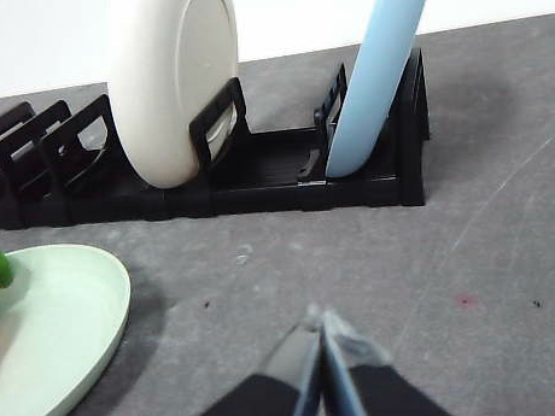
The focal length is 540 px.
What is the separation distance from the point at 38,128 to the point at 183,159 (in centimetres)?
17.8

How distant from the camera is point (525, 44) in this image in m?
0.600

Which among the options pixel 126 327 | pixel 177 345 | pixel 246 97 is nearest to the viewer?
pixel 177 345

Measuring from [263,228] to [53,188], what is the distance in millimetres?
197

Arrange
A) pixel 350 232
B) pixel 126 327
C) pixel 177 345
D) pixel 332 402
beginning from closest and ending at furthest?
pixel 332 402
pixel 177 345
pixel 126 327
pixel 350 232

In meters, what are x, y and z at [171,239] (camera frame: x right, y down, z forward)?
(-0.081, 0.024, 0.430)

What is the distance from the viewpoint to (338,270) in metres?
0.347

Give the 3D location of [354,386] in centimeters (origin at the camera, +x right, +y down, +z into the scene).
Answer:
(1.3, 3.0, 9.1)

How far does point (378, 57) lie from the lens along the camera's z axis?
1.039 feet

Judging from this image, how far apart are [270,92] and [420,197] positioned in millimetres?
328

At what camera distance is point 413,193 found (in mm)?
383

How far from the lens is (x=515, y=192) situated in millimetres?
368

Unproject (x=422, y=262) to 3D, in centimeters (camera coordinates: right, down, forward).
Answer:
(9.1, 3.4, 33.2)

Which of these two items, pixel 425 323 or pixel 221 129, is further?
pixel 221 129

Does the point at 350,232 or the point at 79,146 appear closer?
the point at 350,232

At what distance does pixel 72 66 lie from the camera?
2.852 feet

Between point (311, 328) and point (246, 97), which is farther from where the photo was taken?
point (246, 97)

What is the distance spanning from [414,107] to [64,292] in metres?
0.272

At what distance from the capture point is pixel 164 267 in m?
0.400

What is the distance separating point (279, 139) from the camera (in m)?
0.510

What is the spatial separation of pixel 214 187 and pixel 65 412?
205 mm

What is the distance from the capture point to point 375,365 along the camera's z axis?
0.326 ft

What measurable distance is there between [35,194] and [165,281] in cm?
19.3
